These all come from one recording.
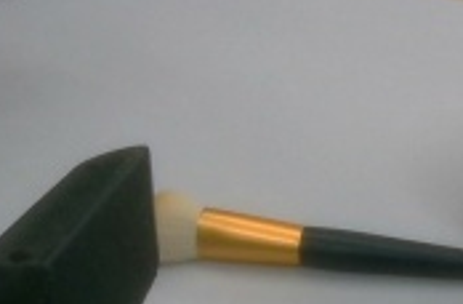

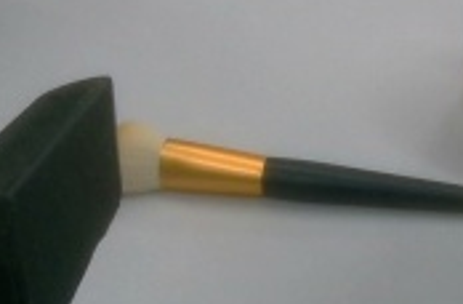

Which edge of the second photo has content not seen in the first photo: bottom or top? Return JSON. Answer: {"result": "bottom"}
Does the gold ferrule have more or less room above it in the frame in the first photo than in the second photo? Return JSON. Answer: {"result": "more"}
